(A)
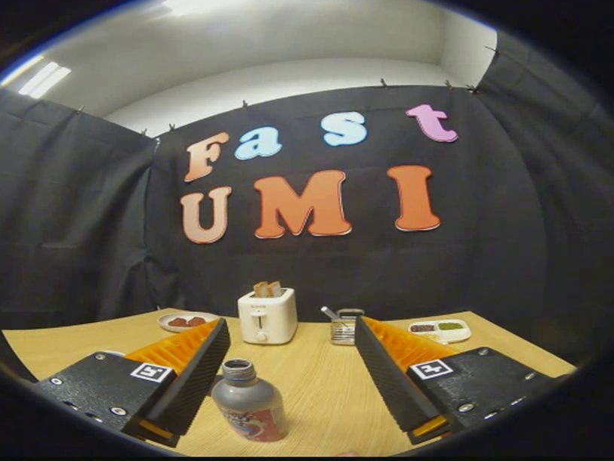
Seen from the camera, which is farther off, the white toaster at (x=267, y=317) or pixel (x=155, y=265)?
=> pixel (x=155, y=265)
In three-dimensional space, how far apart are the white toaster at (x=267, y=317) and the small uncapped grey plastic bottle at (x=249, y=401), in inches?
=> 15.1
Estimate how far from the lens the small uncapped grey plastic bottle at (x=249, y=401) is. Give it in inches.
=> 7.2
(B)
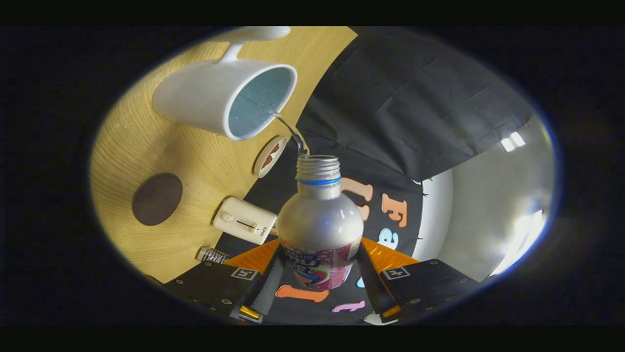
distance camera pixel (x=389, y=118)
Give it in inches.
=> 26.1
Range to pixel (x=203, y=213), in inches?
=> 10.8
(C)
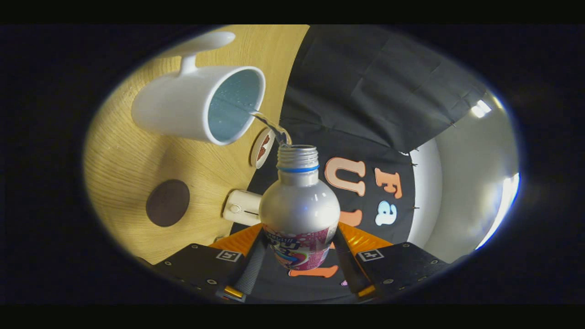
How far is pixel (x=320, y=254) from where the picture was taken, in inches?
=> 4.5
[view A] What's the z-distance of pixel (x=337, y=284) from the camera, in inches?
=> 31.5
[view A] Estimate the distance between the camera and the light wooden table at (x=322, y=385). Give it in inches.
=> 14.4
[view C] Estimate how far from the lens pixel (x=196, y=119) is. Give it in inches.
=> 2.5
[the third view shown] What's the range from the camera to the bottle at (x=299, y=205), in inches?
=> 3.8
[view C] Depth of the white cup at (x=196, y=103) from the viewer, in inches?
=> 2.2
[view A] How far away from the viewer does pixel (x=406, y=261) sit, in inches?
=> 29.9
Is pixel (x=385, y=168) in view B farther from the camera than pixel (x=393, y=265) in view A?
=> yes
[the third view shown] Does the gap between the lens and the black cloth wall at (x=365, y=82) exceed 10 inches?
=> yes
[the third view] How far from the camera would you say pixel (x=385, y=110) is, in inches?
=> 25.8
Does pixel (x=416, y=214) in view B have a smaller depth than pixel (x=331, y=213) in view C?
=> no
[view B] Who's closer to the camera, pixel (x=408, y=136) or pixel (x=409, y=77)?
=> pixel (x=409, y=77)
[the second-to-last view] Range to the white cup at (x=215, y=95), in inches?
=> 2.2
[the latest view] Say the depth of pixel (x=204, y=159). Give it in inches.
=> 8.0
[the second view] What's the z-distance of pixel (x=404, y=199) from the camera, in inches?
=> 37.7
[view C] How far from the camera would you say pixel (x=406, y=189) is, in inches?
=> 34.0
